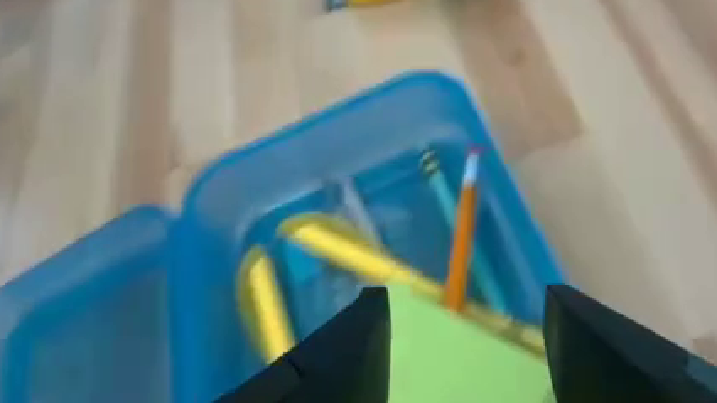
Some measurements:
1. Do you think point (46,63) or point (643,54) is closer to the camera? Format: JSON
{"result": "point (643,54)"}
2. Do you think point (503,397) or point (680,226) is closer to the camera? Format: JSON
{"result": "point (503,397)"}
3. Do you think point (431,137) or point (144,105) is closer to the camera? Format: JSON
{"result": "point (431,137)"}
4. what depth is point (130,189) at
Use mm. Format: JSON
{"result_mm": 337}
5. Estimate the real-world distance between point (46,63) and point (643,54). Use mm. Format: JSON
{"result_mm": 421}
